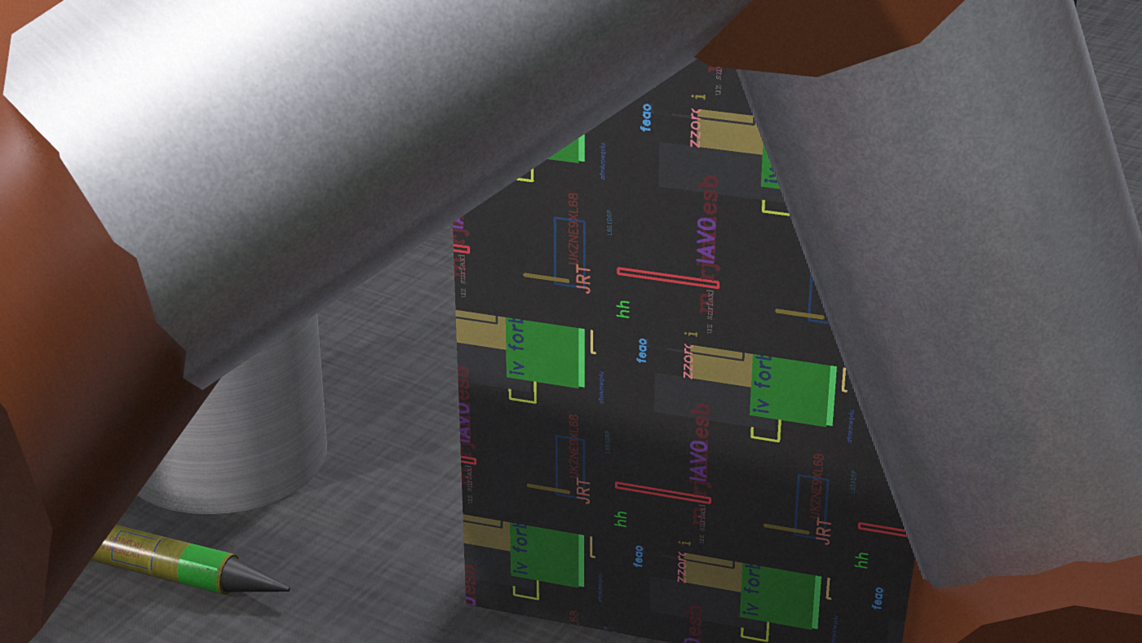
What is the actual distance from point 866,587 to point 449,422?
8.99 inches

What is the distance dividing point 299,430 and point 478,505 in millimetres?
110

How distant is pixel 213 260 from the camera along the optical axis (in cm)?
40.5

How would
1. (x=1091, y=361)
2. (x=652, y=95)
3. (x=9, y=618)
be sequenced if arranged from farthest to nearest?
(x=652, y=95) > (x=1091, y=361) > (x=9, y=618)

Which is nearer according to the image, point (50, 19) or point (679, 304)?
point (50, 19)

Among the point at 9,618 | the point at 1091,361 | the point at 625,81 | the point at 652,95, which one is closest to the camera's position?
the point at 9,618

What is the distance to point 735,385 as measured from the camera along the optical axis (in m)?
0.69

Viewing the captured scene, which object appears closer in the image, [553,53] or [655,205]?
[553,53]

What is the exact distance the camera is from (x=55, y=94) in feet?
1.31

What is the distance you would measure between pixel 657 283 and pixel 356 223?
10.43 inches

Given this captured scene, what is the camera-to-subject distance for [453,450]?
0.86 meters

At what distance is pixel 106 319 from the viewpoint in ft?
1.26

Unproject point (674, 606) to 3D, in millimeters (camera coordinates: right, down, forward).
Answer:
(37, 101, 742)

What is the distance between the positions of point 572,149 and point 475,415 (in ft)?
0.37

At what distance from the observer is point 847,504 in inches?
27.51

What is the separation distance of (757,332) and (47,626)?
28.6 centimetres

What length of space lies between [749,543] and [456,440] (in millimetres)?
184

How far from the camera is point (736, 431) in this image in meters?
0.70

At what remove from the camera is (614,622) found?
753 millimetres

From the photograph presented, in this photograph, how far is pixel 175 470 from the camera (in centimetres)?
81.1

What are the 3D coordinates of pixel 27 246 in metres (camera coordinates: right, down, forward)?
(-0.098, -0.014, 0.374)

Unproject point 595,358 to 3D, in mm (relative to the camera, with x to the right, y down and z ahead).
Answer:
(8, 12, 699)
